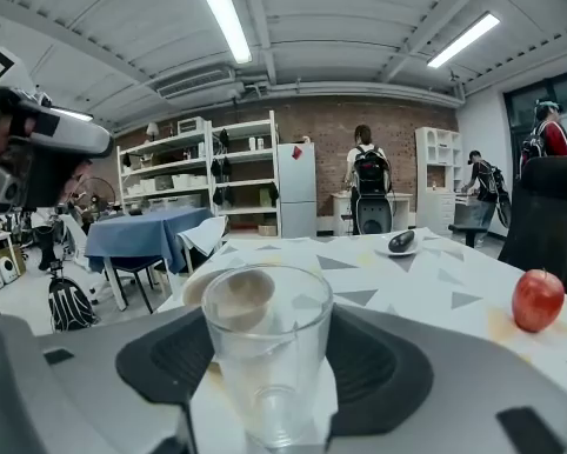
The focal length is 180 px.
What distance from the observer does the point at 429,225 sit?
2.667m

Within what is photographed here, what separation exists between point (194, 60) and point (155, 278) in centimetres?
293.8

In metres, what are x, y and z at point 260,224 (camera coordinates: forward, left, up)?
(2.999, 0.387, 0.049)

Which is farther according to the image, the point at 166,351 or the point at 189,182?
the point at 189,182

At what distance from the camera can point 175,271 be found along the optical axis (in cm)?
96.5

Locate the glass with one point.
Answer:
[268,345]

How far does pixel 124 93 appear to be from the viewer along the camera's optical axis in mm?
1810

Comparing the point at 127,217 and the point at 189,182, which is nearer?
the point at 127,217

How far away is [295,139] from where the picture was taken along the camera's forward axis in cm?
289.0

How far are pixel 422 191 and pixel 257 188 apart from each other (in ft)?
9.790

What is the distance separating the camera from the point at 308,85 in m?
2.318

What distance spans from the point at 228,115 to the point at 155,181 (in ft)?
5.749

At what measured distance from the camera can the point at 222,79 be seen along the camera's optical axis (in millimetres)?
2034

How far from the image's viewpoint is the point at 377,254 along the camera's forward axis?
42.1 centimetres

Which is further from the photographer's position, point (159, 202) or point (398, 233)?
point (159, 202)

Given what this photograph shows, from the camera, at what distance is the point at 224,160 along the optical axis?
2367 mm

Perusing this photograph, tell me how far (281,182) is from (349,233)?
1257 mm

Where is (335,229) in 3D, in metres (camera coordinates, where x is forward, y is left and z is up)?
(2.931, -0.871, -0.052)
